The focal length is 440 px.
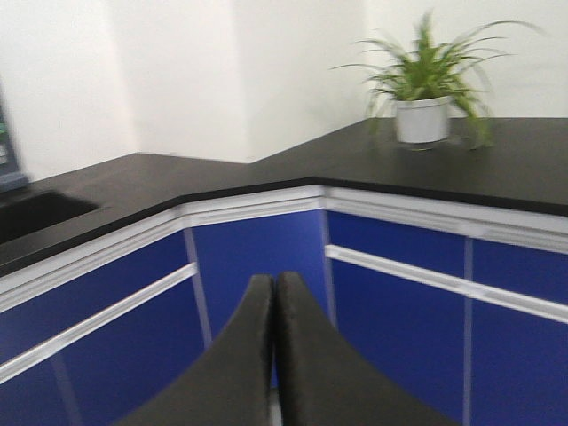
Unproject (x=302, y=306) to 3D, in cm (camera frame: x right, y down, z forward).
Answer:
(0.6, 2.5, 9.7)

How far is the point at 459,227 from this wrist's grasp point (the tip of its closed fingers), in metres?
0.89

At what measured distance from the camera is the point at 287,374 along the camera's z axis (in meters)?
0.09

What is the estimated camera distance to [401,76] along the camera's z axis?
1272 millimetres

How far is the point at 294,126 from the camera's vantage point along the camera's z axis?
1497 millimetres

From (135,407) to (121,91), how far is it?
115.7cm

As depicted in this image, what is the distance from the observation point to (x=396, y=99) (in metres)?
1.29

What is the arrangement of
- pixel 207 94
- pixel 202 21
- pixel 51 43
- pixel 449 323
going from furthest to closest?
pixel 51 43, pixel 207 94, pixel 202 21, pixel 449 323

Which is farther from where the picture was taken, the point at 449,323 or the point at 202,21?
the point at 202,21

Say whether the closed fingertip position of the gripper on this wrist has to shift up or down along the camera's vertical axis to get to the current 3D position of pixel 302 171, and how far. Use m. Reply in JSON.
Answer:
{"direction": "up", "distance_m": 0.089}

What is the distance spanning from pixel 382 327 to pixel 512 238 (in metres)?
0.45

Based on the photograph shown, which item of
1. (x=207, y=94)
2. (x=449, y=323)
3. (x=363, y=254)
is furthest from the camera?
(x=207, y=94)

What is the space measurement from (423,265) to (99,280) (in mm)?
762

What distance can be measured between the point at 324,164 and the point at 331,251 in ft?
0.79

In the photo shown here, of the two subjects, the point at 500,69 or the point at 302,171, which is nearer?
the point at 302,171

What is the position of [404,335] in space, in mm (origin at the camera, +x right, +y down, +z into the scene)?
(331, 358, 1114)

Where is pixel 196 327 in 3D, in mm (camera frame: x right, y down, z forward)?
(-223, 389, 1278)

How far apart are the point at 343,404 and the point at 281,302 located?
0.04 metres

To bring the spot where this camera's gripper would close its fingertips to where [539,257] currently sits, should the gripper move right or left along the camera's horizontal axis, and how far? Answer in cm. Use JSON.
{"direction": "right", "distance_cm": 49.7}

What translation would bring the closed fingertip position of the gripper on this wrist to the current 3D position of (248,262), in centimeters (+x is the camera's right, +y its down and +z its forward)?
(-6.8, 16.2, 109.8)

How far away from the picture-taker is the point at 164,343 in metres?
1.21

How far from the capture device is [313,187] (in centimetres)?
114.0

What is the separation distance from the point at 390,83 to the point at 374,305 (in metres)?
0.67

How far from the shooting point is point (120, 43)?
1.66 m

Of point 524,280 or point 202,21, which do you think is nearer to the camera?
point 524,280

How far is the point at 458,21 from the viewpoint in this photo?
1487mm

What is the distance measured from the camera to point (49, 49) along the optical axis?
1544mm
